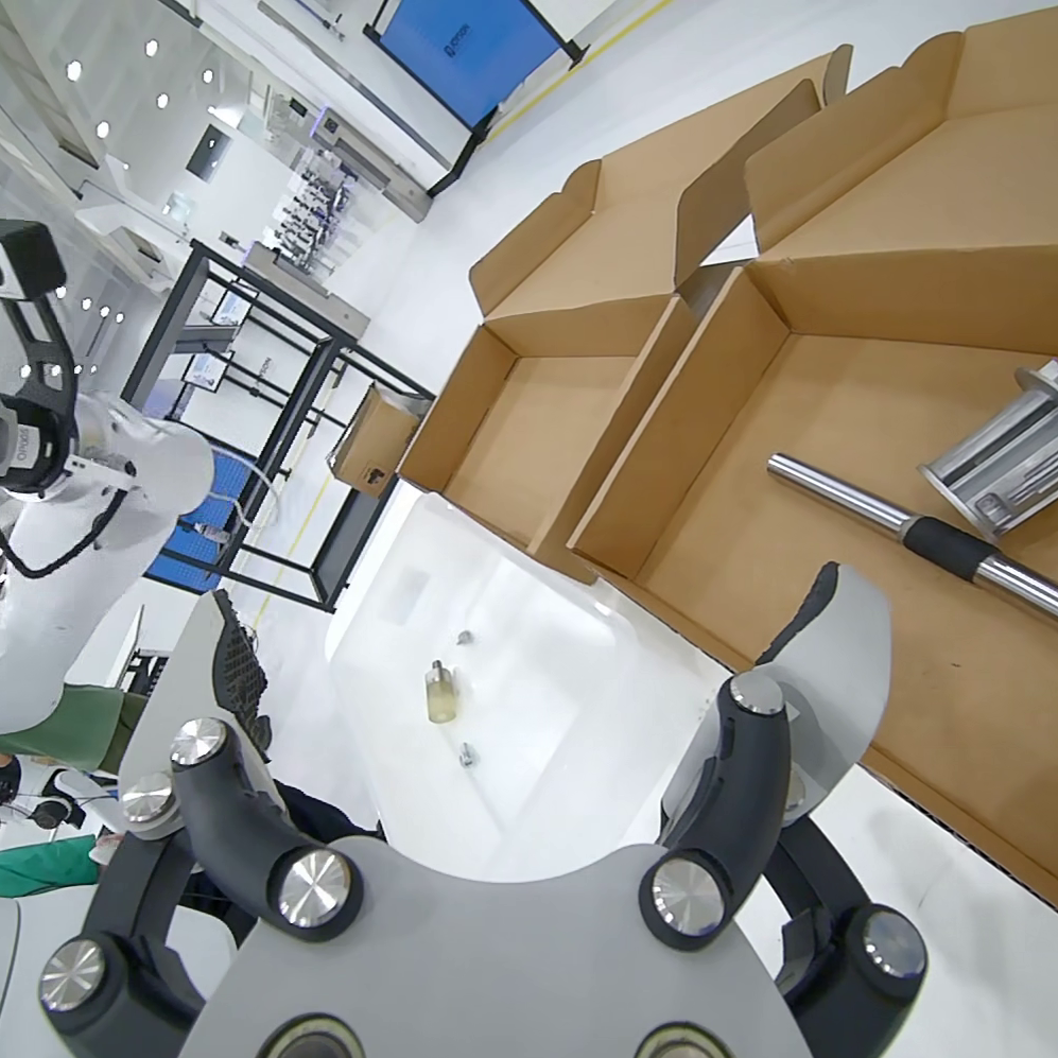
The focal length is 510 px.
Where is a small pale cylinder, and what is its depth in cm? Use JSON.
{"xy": [443, 692], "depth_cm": 46.3}
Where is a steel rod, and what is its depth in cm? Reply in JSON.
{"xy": [985, 564], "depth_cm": 19.9}
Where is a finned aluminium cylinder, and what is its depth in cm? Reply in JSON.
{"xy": [1033, 451], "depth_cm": 17.6}
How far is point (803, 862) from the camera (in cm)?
7.7
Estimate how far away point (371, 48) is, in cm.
339.8
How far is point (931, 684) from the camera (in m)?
0.211
